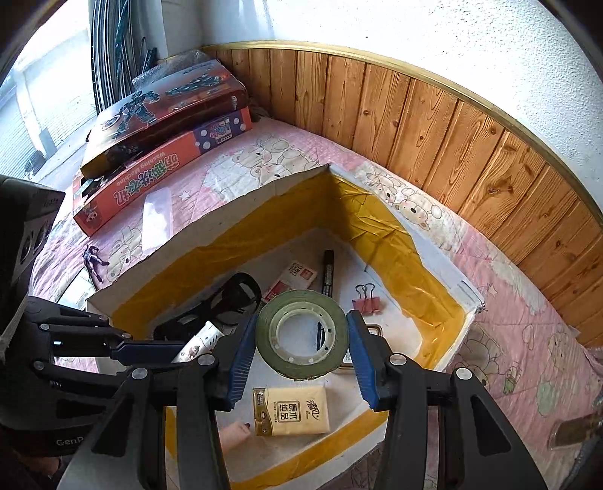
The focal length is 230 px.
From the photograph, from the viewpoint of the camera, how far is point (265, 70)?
1.389ft

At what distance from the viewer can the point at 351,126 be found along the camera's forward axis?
0.438 meters

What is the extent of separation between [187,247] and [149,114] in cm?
40.8

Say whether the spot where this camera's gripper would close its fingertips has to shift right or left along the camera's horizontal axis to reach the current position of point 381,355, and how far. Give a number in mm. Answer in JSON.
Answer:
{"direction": "right", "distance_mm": 30}

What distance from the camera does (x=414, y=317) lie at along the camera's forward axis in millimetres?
249

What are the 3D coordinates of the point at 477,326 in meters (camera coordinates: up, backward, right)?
(-0.104, -0.256, 0.262)

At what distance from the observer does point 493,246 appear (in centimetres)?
33.2

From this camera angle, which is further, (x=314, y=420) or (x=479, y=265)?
(x=479, y=265)

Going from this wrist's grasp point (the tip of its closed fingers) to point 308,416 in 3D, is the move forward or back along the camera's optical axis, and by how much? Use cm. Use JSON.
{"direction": "forward", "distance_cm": 5.6}

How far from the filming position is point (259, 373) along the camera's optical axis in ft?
0.745

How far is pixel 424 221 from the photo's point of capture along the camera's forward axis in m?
0.355

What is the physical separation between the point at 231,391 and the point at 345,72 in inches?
19.81

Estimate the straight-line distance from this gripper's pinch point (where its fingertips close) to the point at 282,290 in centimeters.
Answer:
13.6

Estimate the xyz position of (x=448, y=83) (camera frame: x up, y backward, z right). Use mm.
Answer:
(274, -231, 236)

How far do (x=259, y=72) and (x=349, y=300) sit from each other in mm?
562

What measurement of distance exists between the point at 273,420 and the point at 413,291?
0.201m

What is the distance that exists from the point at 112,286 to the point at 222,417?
0.177 metres

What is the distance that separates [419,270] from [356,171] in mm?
261

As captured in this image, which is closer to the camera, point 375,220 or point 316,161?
point 375,220

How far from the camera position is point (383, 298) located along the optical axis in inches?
10.60

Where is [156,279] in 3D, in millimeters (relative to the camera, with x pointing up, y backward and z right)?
(-23, -196, -143)

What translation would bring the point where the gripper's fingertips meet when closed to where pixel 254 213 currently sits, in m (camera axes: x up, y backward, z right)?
(0.080, -0.100, -0.048)

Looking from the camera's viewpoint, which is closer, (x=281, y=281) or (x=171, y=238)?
(x=171, y=238)

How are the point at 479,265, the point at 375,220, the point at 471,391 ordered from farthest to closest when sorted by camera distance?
the point at 479,265 > the point at 375,220 > the point at 471,391

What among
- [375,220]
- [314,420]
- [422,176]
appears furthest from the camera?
[422,176]

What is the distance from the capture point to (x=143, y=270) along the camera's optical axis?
179 millimetres

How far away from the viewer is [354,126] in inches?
17.02
